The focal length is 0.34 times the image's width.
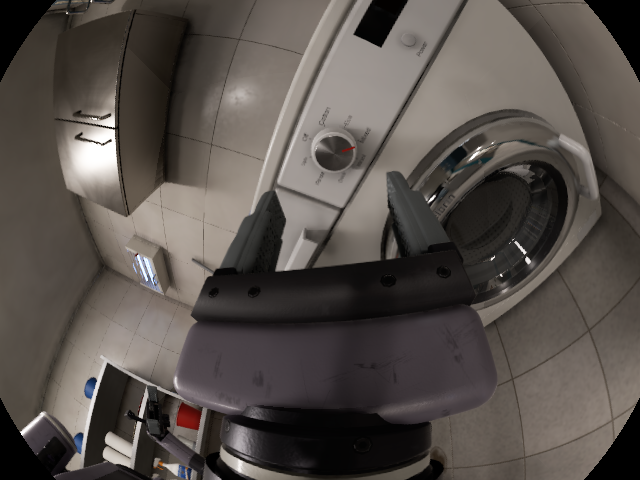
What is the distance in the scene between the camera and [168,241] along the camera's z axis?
118.2 centimetres

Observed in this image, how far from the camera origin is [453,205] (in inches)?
8.94

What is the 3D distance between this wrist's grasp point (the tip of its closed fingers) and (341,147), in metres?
0.093

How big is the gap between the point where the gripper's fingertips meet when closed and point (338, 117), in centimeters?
11.9

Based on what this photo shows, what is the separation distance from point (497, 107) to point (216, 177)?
1.010 metres

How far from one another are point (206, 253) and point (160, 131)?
31.18 inches

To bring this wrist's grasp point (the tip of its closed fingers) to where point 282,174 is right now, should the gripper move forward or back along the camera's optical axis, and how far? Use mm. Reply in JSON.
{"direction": "forward", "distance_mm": 109}

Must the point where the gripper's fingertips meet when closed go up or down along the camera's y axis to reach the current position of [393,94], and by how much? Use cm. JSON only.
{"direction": "up", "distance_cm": 12.6}

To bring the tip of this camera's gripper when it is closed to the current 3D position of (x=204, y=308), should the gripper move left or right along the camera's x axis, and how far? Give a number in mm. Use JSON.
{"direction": "left", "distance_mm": 50}

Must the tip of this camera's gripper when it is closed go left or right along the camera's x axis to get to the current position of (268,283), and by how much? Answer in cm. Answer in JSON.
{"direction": "left", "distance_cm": 2.6}

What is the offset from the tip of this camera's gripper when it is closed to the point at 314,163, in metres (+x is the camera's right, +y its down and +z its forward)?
(-0.016, -0.061, 0.097)

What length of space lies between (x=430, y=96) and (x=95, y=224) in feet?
7.362

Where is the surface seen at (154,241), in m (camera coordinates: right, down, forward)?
(-1.155, 0.010, 1.192)

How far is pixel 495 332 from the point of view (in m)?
0.542

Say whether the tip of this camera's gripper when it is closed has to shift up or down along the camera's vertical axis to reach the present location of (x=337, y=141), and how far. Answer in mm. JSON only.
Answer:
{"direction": "up", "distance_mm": 72}

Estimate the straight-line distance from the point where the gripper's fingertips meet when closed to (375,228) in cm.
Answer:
18.0

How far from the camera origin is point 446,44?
135 mm

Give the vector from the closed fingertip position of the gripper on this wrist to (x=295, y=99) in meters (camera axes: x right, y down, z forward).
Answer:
(-0.036, -0.122, 0.047)

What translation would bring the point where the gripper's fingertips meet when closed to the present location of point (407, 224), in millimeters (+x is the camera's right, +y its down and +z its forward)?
(31, 23, -58)

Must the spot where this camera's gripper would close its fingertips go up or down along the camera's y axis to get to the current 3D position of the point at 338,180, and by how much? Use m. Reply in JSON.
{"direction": "up", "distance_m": 0.044}
